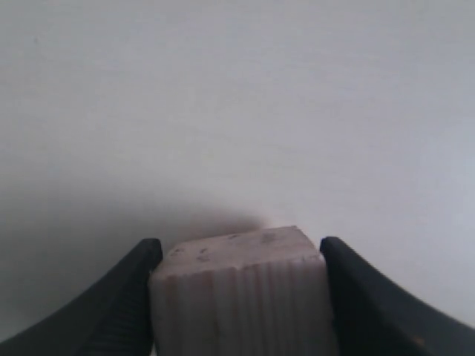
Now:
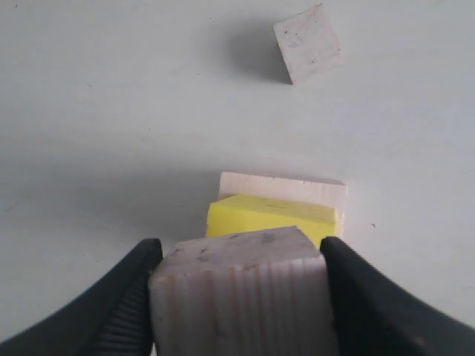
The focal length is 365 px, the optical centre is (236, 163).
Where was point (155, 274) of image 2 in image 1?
on the gripper
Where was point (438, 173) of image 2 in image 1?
[102, 126]
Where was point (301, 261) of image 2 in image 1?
moved
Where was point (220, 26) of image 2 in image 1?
out of view
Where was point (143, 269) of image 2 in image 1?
on the gripper
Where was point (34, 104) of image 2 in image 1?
out of view
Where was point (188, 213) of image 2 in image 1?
out of view
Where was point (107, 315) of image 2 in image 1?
on the gripper
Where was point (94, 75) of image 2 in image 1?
out of view
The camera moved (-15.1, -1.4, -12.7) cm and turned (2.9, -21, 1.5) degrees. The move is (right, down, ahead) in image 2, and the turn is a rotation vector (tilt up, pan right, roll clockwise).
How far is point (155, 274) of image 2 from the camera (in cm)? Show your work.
Match in image 1: it moves with the camera, so can't triangulate
Estimated depth ≈ 10.3 cm
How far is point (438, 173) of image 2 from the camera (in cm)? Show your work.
Match in image 1: (102, 126)
Lens distortion: small
Corrected for the turn = (102, 126) rotated by (-2.9, 21, -1.5) degrees = (241, 148)
Shift in x = 241 − 438 = -197 px
Pixels from centre = 241 − 236 = 5 px
Depth = (focal length × move right − pixels from centre × move ahead) / shift = (365 × (-15.1) − 5 × (-12.7)) / (-197) = (-5511.5 − (-63.5)) / (-197) = -5448 / (-197) = 27.7 cm
